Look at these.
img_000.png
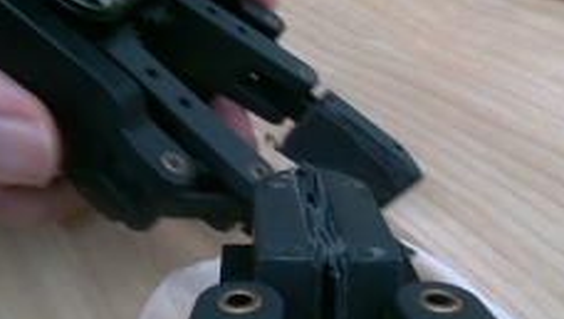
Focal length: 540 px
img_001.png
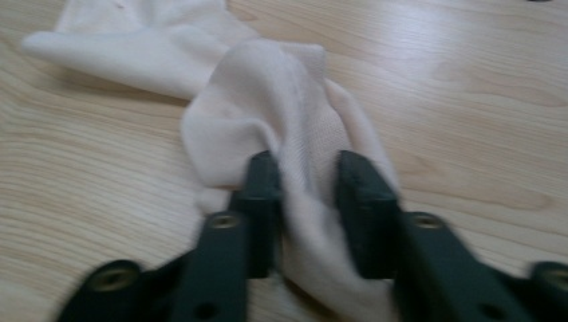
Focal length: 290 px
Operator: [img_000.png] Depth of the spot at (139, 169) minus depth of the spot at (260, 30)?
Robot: -5.1 centimetres
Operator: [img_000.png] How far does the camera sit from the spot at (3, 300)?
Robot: 17.9 centimetres
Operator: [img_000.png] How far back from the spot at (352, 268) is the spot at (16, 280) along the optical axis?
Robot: 11.0 centimetres
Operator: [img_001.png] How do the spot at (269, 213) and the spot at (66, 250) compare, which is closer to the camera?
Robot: The spot at (269, 213)
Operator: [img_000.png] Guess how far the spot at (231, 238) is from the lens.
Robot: 18.5 centimetres
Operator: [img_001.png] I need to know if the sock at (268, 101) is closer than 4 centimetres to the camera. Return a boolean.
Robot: False
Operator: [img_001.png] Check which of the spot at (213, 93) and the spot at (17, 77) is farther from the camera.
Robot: The spot at (17, 77)
